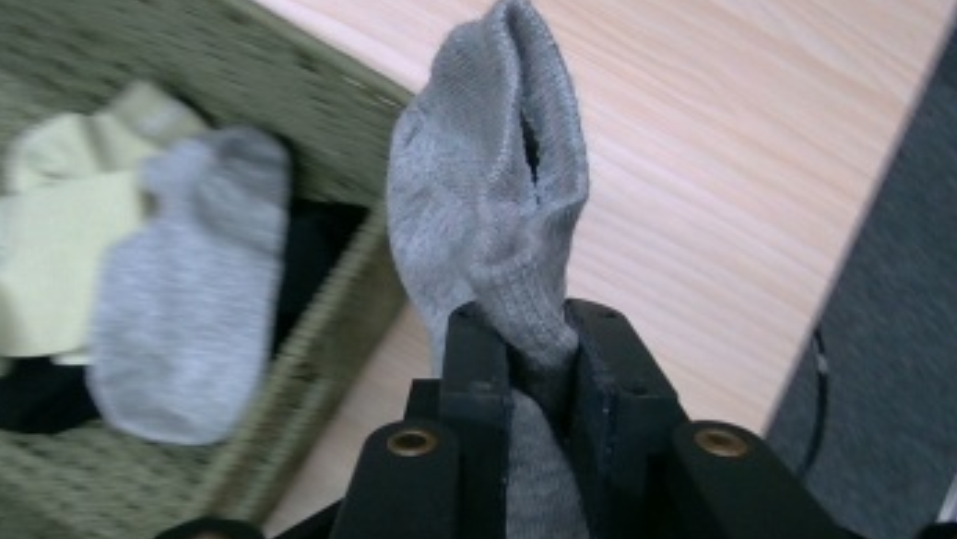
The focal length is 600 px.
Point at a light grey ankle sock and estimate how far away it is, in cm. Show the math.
Location: (181, 333)
Edge pixels: (164, 442), (212, 133)
Apparent size = sqrt((212 - 164)**2 + (442 - 133)**2) = 313 px
Physical size ~ 13.4 cm
Depth = focal length * physical size / apparent size = 600 * 13.4 / 313 = 25.7 cm
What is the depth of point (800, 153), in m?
0.322
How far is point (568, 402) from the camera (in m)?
0.097
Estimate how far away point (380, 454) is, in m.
0.067
